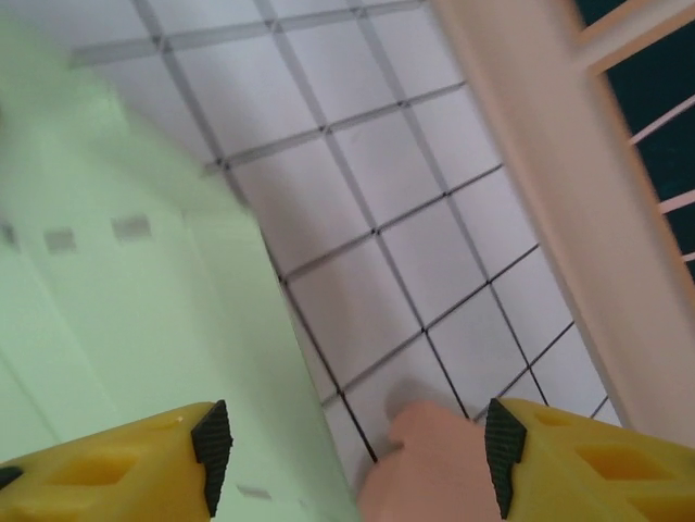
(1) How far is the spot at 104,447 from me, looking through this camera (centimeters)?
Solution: 7.0cm.
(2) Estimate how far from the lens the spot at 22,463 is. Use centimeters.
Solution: 6.5cm.
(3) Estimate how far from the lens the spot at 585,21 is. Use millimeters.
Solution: 398mm.
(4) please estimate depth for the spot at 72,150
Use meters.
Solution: 0.158m.
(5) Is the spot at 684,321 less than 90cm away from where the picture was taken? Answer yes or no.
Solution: Yes.
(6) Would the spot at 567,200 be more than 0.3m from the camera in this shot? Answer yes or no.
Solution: Yes.
